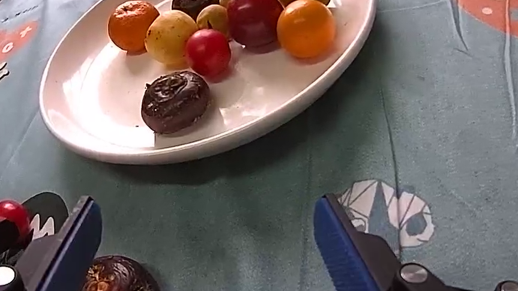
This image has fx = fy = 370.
If you scanned the image starting at its right edge, which would you reach last, the smooth orange fruit at (306, 24) or the small red tomato at (206, 48)? the small red tomato
To push the smooth orange fruit at (306, 24) toward the small red tomato at (206, 48), which side of the smooth orange fruit at (306, 24) does my hand go on, right or left, from the camera's view? right
